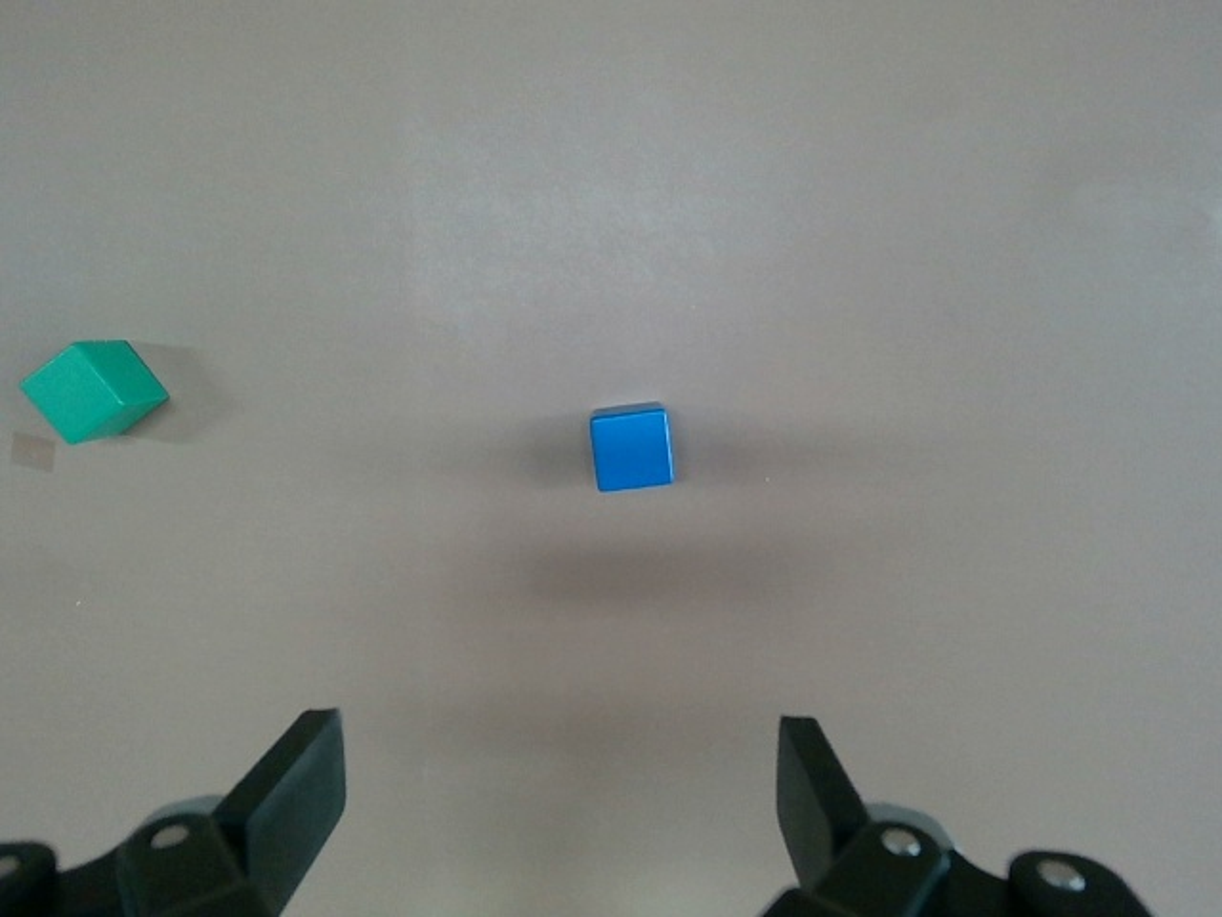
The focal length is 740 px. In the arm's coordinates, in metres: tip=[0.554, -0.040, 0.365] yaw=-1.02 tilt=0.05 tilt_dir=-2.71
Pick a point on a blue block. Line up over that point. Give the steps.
Blue block: at (631, 438)
Spot straight below the gripper: (597, 473)
Gap right in the picture ~ 0.021 m
Gap up in the picture ~ 0.023 m
Picture right, in the arm's axes = (cos(yaw), sin(yaw)) = (cos(-1.02), sin(-1.02)) = (0.523, -0.852)
Picture up, in the arm's axes = (-sin(yaw), cos(yaw)) = (0.852, 0.523)
Move = gap right * picture right + gap up * picture up = 0.021 * (0.523, -0.852) + 0.023 * (0.852, 0.523) = (0.031, -0.006) m
Goal = tip + move = (0.554, -0.040) + (0.031, -0.006) = (0.585, -0.046) m
Distance to move = sqrt(0.031**2 + (-0.006)**2) = 0.032 m
Already lined up (within 0.02 m)? 0.032 >= 0.02, so no
